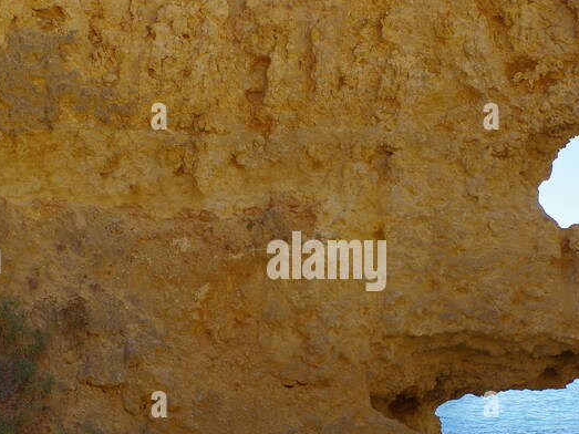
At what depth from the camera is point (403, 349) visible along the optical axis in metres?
8.54

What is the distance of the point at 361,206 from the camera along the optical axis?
8.49m

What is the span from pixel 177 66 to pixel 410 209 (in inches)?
89.0

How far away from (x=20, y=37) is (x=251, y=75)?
1885 millimetres

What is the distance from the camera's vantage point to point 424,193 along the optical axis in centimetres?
848

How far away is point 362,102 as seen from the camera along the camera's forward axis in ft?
28.3

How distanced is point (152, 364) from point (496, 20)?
4.09 metres

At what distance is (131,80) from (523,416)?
139ft

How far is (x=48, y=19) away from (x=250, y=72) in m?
1.70

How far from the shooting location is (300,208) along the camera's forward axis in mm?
8430

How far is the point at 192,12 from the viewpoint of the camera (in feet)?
28.5

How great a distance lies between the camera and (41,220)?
8.00m

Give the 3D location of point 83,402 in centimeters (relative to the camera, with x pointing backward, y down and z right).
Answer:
(-736, 136, -151)

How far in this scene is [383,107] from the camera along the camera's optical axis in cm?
860

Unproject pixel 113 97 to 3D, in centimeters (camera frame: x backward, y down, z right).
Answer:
(-844, -96, -143)

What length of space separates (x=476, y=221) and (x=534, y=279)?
0.68 m

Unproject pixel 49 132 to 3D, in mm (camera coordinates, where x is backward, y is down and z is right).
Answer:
(-8273, -666, -1919)

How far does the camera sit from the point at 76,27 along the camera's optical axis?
8571mm
